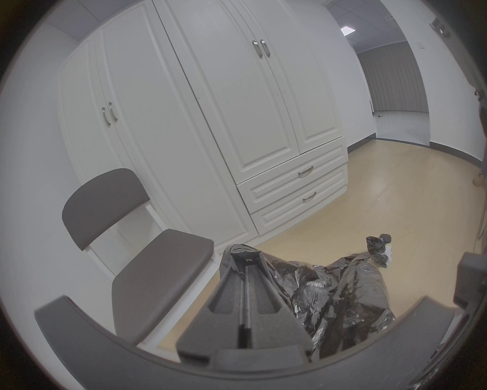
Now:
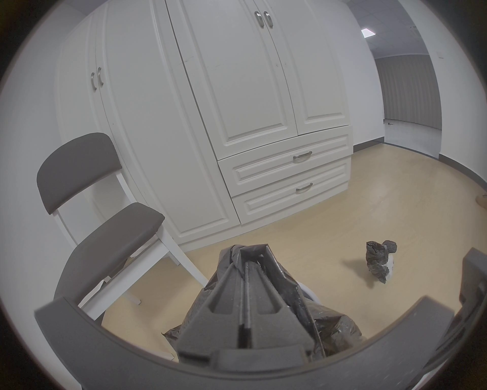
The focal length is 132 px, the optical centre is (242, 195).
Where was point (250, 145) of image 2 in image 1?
[262, 169]
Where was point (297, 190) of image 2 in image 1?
[303, 200]
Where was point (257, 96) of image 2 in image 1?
[264, 126]
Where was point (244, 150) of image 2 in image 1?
[258, 174]
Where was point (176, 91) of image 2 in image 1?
[194, 127]
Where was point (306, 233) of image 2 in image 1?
[316, 235]
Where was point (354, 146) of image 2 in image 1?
[349, 147]
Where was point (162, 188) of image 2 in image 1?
[189, 213]
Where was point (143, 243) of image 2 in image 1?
[203, 265]
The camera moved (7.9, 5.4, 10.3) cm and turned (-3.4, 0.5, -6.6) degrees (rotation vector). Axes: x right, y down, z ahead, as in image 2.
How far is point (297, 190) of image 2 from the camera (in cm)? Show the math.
Match in image 1: (303, 200)
Lens distortion: small
Without the rotation = (303, 200) rotated by (3.4, -0.5, 6.6) degrees = (301, 199)
Parallax in y = 199 − 190 = 9 px, too small to triangulate
Depth by eye ≈ 68.9 cm
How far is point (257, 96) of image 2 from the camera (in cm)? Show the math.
Match in image 1: (264, 126)
Lens distortion: too large to triangulate
Depth by eye ≈ 46.4 cm
